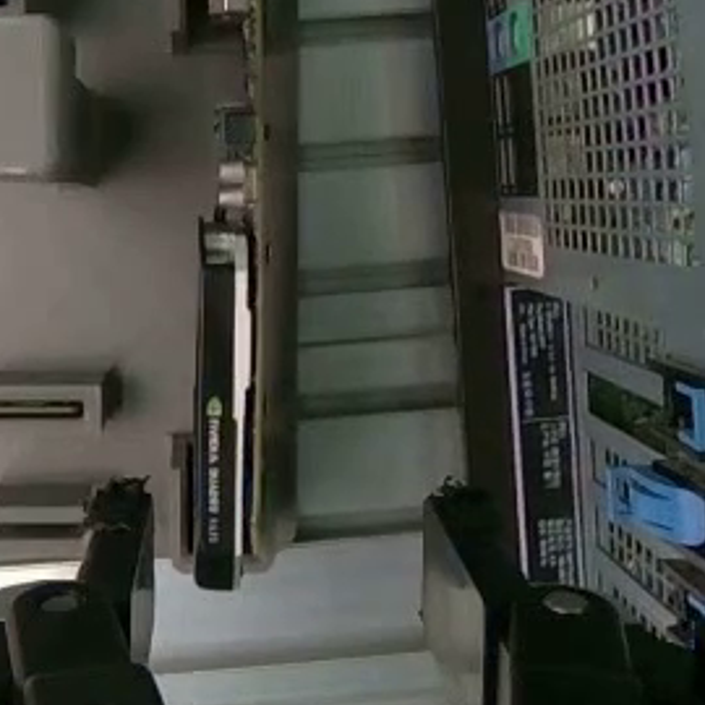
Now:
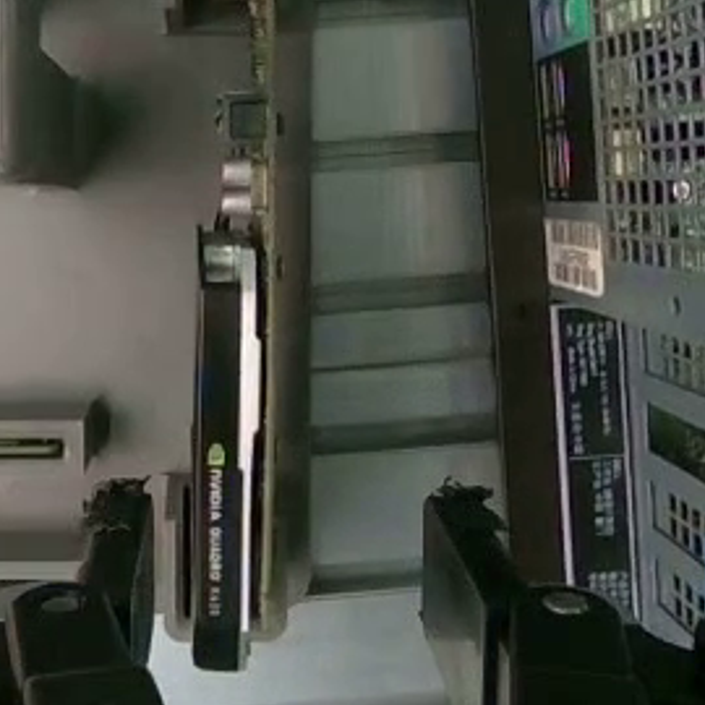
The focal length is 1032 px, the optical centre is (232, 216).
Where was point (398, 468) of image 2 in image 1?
[373, 431]
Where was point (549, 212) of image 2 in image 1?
[503, 206]
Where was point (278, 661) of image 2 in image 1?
[266, 593]
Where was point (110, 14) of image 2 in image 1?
[123, 34]
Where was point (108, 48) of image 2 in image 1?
[121, 64]
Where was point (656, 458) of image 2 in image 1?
[594, 418]
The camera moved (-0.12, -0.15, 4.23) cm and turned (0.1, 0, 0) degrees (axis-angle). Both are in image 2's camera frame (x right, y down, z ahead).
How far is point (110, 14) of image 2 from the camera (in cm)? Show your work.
In image 1: (123, 34)
Lens distortion: small
With the camera's turn undone = (123, 34) rotated by (-0.1, 0, 0) degrees = (123, 36)
Parallax in y = 36 - 14 = 22 px
Pixels from centre = 36 - 216 = -180 px
Depth = (focal length * move down - pixels from centre * move ahead) / parallax = (1032 * (-0.15) - (-180) * 4.23) / 22 = (-154.8 - (-761.4)) / 22 = 606.6 / 22 = 27.6 cm
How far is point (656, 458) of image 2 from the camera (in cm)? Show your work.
In image 1: (594, 418)
Lens distortion: small
With the camera's turn undone = (594, 418) rotated by (-0.1, 0, 0) degrees = (594, 420)
Parallax in x = 594 - 656 = -62 px
Pixels from centre = 594 - 232 = 362 px
Depth = (focal length * move right - pixels from centre * move ahead) / parallax = (1032 * (-0.12) - 362 * 4.23) / (-62) = (-123.84 - 1531.26) / (-62) = -1655.1 / (-62) = 26.7 cm
